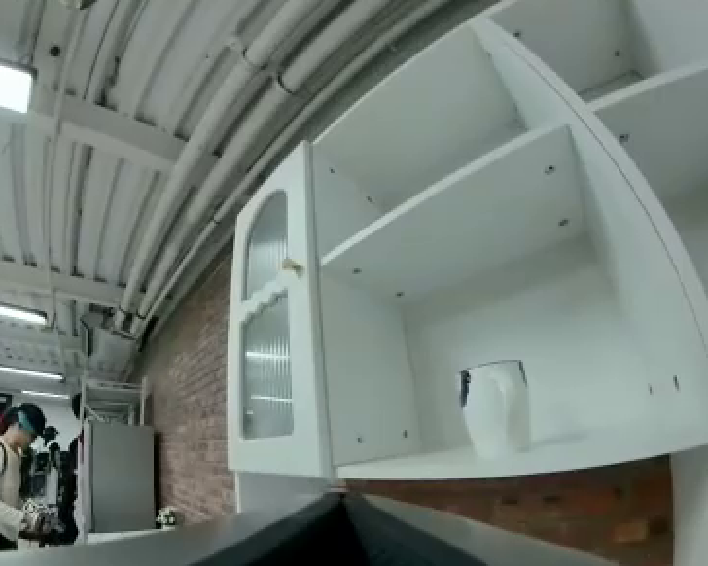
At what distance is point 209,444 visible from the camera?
50.09 inches

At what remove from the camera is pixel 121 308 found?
7.202ft

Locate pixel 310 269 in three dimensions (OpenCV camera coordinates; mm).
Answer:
(-69, -23, 470)

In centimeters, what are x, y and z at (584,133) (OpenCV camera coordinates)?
(23.5, -16.6, 25.8)

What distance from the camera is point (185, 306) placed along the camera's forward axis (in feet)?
6.901

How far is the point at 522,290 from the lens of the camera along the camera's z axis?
0.480m

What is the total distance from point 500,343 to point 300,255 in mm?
375

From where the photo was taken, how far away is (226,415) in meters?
1.222

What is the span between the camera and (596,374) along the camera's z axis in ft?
1.174

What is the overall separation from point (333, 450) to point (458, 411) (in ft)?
0.848

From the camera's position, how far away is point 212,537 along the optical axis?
0.170 ft

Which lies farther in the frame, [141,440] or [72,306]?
[72,306]

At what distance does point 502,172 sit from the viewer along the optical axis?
1.102 ft

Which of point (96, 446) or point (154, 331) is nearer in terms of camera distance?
point (96, 446)

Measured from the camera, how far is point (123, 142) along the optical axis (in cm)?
128.6

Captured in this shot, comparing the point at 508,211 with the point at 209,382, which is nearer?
the point at 508,211

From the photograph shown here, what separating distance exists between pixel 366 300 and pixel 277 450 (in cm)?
30.6

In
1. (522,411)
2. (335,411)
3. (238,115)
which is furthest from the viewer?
(238,115)

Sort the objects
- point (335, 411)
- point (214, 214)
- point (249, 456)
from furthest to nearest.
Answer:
1. point (214, 214)
2. point (249, 456)
3. point (335, 411)

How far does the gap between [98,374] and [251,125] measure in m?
4.230

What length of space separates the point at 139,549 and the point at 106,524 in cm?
262.6

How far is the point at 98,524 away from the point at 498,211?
2773mm

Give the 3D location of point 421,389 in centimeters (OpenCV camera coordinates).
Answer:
(13.4, 20.7, 54.3)
